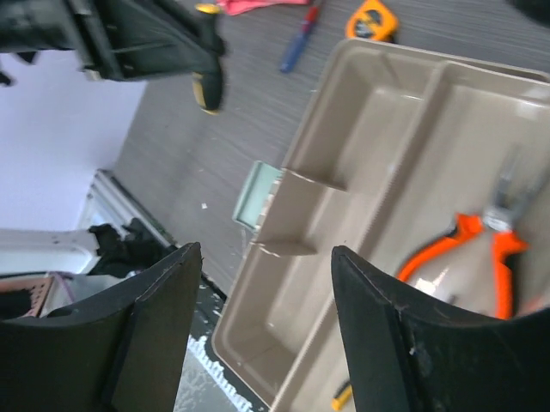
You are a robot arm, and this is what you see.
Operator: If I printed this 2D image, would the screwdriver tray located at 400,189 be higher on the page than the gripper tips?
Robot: Yes.
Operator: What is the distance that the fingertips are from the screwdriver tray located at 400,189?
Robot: About 7.7 in from the screwdriver tray located at 400,189.
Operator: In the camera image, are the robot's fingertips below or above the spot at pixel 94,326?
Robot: In the camera image, the robot's fingertips are above the spot at pixel 94,326.
